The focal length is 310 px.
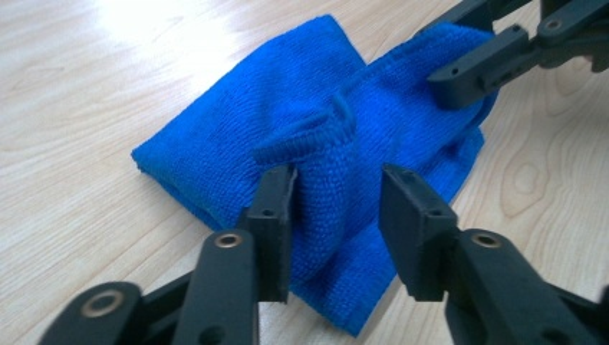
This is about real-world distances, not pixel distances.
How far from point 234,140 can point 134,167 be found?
0.066 metres

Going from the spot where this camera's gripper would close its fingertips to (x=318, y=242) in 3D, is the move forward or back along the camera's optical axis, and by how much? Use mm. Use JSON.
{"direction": "back", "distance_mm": 21}

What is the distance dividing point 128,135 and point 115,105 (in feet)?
0.099

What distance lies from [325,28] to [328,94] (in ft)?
0.173

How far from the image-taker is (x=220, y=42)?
241 mm

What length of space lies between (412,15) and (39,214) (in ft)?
1.008

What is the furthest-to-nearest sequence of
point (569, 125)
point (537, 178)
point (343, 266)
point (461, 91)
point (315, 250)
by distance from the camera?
point (569, 125)
point (537, 178)
point (461, 91)
point (343, 266)
point (315, 250)

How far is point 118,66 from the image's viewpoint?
0.717 ft

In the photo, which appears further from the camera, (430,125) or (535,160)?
(535,160)

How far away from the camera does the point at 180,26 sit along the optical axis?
25.3cm

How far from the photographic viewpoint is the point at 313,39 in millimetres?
192

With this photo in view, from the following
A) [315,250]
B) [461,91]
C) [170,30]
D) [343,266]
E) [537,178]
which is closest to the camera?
[315,250]

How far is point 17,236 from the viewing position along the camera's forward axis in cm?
14.2

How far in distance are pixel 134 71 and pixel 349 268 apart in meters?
0.200

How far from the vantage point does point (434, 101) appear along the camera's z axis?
0.152 m

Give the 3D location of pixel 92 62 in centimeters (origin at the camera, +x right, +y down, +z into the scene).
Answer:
(-15.1, -7.8, 22.0)

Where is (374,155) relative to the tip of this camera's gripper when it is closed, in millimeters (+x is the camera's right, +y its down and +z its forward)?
(20, -14, 19)

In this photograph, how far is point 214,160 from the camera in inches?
5.43

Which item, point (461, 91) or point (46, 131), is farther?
point (46, 131)

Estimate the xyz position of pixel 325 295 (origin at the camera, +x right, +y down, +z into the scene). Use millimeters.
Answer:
(8, 48, 121)

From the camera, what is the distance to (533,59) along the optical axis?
13.0 centimetres

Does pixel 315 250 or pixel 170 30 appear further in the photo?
pixel 170 30

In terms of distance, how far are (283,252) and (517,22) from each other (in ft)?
1.088

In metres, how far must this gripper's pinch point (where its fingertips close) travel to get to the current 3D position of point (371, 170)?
0.026

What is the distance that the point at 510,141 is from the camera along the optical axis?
0.191 metres

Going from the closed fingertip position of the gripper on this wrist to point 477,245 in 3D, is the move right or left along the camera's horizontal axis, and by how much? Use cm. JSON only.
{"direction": "right", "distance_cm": 2.6}

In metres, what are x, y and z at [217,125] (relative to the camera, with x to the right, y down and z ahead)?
(-0.041, -0.022, 0.147)
